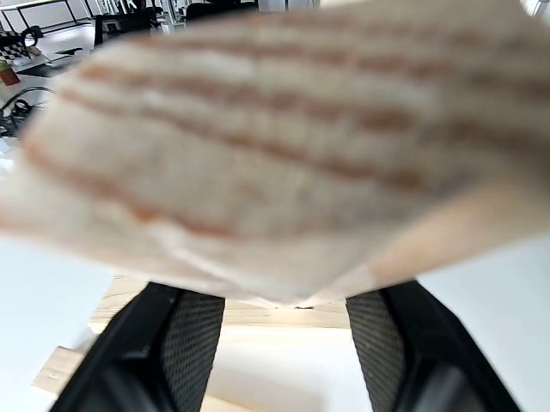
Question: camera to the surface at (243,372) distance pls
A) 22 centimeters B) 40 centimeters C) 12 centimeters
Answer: A

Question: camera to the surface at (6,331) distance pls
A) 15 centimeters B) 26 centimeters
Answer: B

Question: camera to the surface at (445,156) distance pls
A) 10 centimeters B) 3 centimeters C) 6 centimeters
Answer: C

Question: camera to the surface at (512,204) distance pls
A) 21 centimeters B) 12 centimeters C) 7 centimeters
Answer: C

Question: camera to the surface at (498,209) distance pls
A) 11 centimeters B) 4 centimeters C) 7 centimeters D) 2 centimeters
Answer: C

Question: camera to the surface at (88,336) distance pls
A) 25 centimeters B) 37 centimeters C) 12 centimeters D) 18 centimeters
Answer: A

